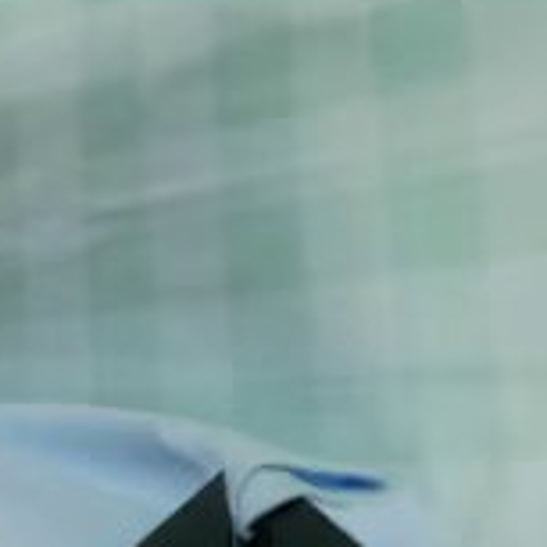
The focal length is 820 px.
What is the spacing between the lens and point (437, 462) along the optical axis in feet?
1.160

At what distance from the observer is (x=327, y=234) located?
1.272 ft

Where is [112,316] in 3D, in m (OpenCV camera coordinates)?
(-0.084, 0.022, 0.422)

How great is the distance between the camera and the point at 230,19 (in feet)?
1.366

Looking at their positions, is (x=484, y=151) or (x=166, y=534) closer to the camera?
(x=166, y=534)

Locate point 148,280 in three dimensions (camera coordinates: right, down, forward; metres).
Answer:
(-0.064, 0.004, 0.418)

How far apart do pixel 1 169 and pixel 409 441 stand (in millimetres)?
268

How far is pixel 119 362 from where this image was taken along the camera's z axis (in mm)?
417

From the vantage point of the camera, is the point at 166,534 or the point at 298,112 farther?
the point at 298,112

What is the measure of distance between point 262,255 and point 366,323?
0.201ft

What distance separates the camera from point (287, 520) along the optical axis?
15.7cm

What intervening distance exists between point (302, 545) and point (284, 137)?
280 millimetres

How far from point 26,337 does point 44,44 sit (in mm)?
161

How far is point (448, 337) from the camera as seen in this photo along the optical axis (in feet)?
1.186

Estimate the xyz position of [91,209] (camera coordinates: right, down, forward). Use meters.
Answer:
(-0.097, -0.034, 0.434)

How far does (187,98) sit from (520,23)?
6.29 inches

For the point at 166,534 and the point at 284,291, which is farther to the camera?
the point at 284,291

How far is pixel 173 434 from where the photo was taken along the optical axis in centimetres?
39.9

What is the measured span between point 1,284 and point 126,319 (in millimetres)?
83

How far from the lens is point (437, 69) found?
37.8cm

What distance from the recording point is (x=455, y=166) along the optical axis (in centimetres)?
37.1
